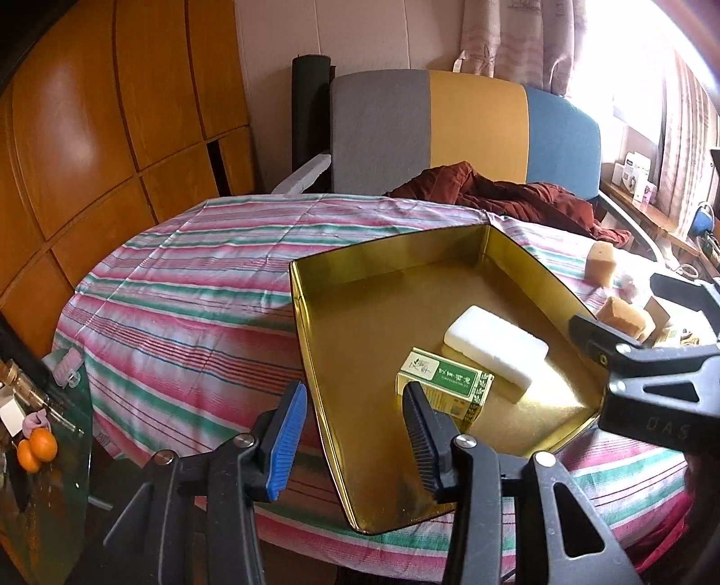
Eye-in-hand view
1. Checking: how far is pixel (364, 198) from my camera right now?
527 millimeters
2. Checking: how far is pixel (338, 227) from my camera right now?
446 millimeters
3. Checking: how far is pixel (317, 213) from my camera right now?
492 millimeters
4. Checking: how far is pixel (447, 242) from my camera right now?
336 millimeters
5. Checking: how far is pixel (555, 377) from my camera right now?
214 millimeters
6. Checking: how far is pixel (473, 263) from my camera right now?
348 millimeters
